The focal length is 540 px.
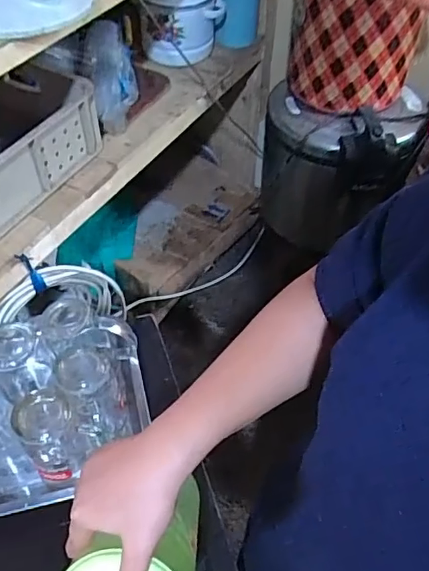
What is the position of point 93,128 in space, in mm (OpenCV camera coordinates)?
(-240, -311, 1083)

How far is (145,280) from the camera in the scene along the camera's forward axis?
59.24 inches

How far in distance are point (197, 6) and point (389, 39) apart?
0.456 metres

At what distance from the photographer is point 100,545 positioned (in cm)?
41.1

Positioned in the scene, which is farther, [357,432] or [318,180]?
[318,180]

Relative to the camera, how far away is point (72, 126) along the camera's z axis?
102.3 centimetres

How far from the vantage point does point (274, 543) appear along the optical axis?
0.395 metres

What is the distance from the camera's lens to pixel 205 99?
1.319m

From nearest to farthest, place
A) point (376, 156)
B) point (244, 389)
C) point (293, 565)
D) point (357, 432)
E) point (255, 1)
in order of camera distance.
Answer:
point (357, 432) → point (293, 565) → point (244, 389) → point (376, 156) → point (255, 1)

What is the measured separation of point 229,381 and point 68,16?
0.631 m

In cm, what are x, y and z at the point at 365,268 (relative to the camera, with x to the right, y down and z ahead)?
(10.2, -1.1, 36.2)

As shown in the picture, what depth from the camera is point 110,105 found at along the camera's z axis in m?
1.145

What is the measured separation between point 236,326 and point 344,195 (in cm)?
66.1

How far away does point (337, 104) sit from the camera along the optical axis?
1216mm

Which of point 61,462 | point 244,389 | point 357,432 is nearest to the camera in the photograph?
point 357,432

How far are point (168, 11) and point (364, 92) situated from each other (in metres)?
0.479

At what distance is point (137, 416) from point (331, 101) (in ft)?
2.794

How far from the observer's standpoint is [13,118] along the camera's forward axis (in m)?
1.158

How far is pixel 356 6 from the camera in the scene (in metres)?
1.070

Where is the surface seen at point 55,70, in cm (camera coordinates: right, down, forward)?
(-32.2, -43.4, 111.3)

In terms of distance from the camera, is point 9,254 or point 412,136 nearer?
point 9,254

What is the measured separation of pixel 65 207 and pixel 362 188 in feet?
2.057

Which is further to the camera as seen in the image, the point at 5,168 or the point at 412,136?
the point at 412,136
